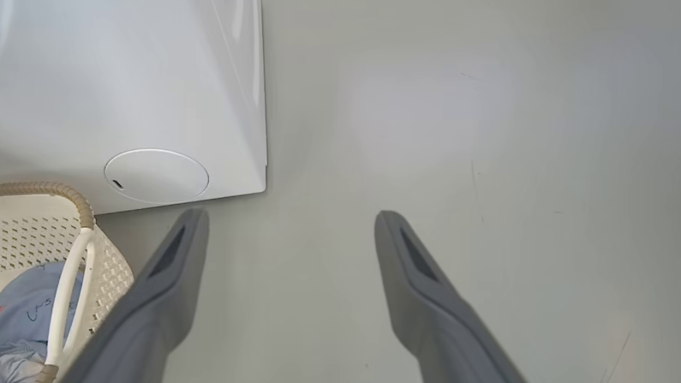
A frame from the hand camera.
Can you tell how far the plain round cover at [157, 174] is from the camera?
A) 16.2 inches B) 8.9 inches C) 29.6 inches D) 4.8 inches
A
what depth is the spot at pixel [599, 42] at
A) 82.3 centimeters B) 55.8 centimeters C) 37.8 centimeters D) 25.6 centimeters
B
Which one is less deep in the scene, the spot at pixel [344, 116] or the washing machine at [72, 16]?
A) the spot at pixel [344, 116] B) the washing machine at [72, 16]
B
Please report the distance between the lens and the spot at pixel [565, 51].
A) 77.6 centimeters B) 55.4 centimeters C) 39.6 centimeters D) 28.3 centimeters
B
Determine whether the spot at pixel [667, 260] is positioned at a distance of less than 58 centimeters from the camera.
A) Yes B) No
A
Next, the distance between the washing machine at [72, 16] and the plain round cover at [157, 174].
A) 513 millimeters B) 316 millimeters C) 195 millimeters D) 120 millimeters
C
